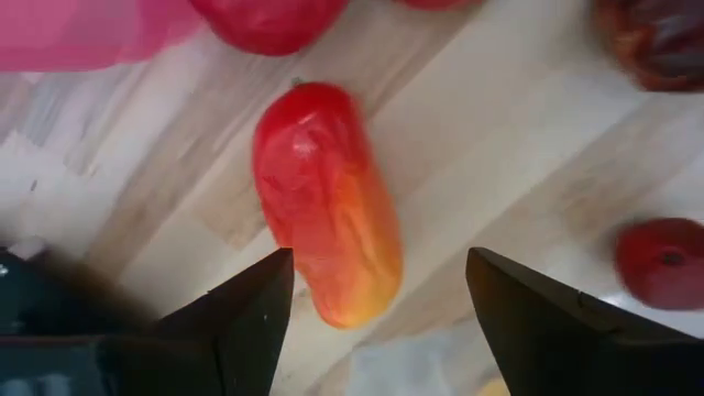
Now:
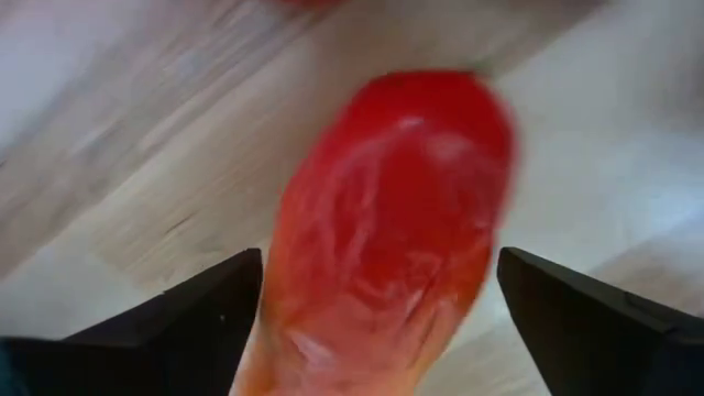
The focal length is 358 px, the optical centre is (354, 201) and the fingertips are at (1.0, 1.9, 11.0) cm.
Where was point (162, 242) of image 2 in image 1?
[234, 207]
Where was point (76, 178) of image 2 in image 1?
[179, 175]
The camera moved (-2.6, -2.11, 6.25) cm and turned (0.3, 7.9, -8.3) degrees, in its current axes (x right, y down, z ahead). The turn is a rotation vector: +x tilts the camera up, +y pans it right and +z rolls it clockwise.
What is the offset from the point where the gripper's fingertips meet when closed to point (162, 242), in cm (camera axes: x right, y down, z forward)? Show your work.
In image 1: (234, 207)
Lens distortion: small
Without the rotation = (234, 207) rotated by (-0.3, -7.9, 8.3) degrees = (177, 187)
Disparity in y = 187 − 242 = -55 px
Pixels from centre = 187 − 201 = -14 px
Depth = (focal length × move down − pixels from centre × move ahead) ÷ disparity = (358 × (-2.11) − (-14) × 6.25) ÷ (-55) = (-755.38 − (-87.5)) ÷ (-55) = -667.88 ÷ (-55) = 12.1 cm
Right of the camera = (x − centre x) × depth ÷ focal length = (162 − 354) × 12.1 ÷ 358 = -6.5 cm
Down from the camera = (y − centre y) × depth ÷ focal length = (242 − 201) × 12.1 ÷ 358 = 1.4 cm
From the fingertips = (right, down, depth) − fingertips = (-6.5, 1.4, 12.1) − (1.0, 1.9, 11.0) = (-7.5, -0.5, 1.1) cm
Between the fingers? no
